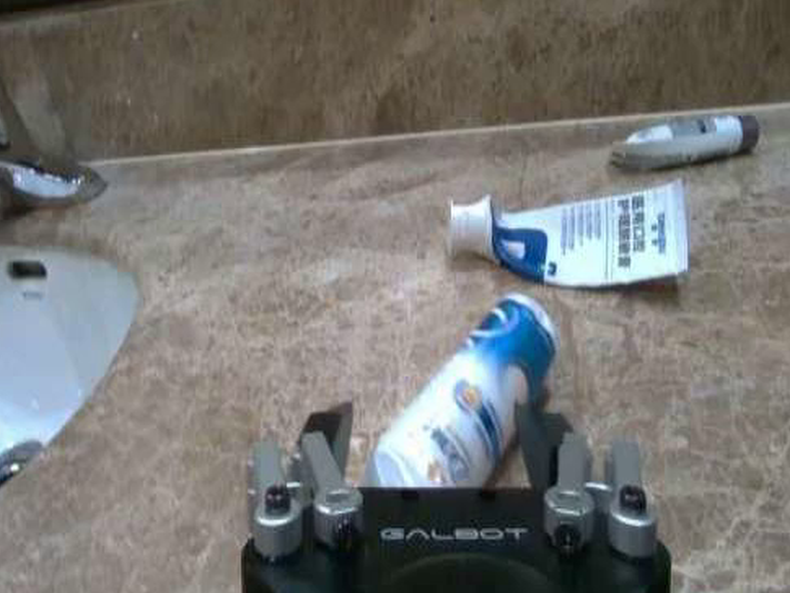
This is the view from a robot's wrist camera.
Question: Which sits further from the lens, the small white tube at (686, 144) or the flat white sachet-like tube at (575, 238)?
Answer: The small white tube.

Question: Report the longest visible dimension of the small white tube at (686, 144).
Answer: 10.8 centimeters.

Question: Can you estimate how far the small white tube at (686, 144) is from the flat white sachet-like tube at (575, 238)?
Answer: 13.0 centimeters.

